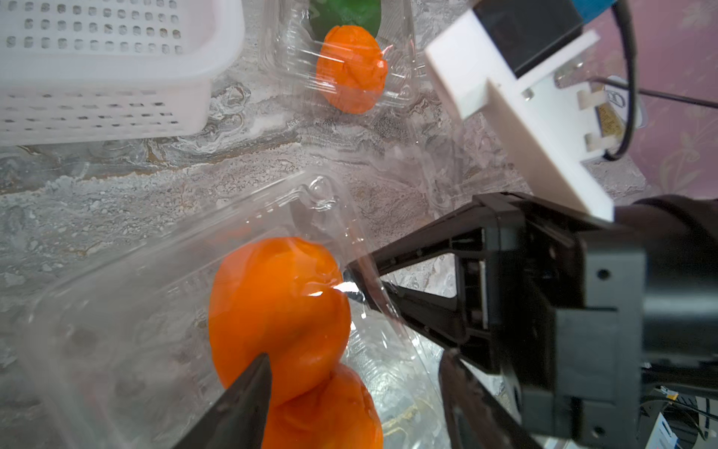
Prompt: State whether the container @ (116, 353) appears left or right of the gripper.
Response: Left.

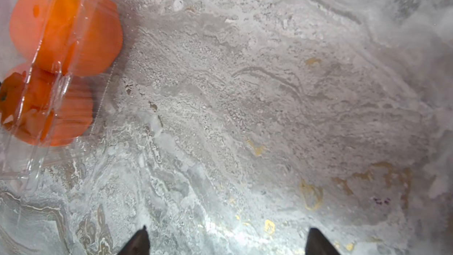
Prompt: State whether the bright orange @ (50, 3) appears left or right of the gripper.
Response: Left.

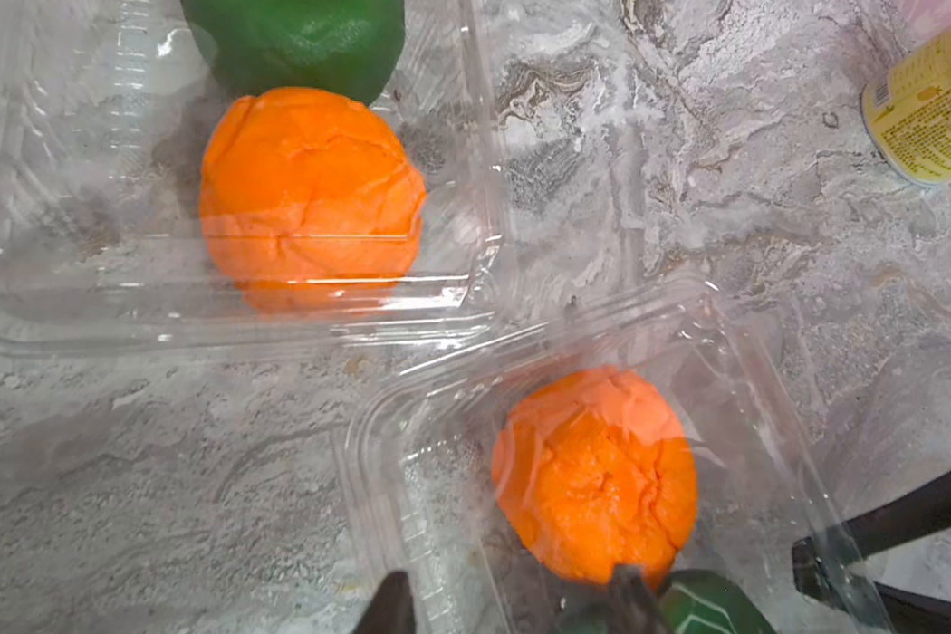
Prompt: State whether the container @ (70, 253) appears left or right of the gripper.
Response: Left.

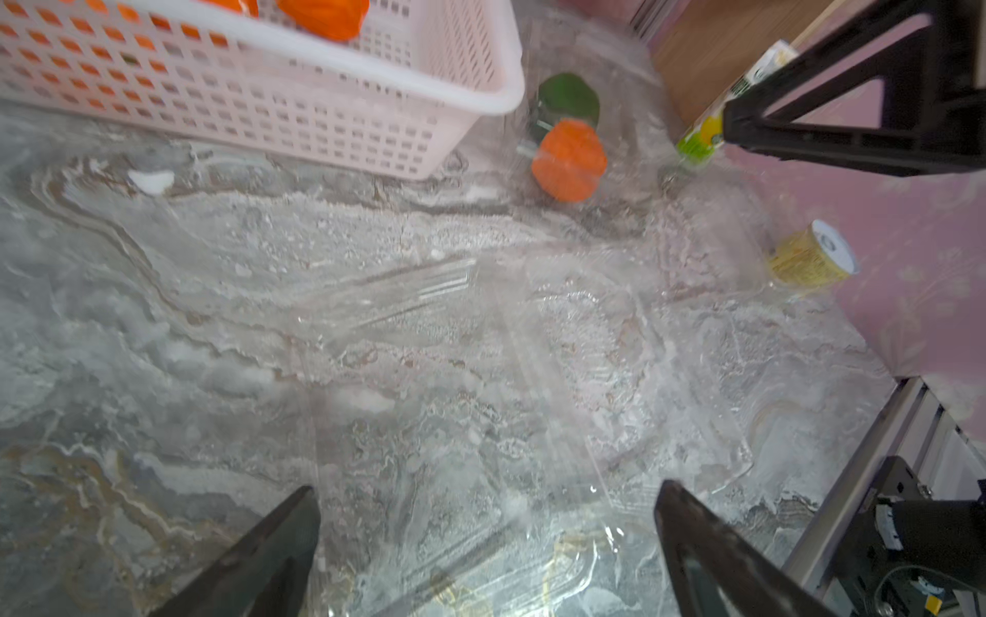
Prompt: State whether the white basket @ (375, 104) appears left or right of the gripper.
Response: Left.

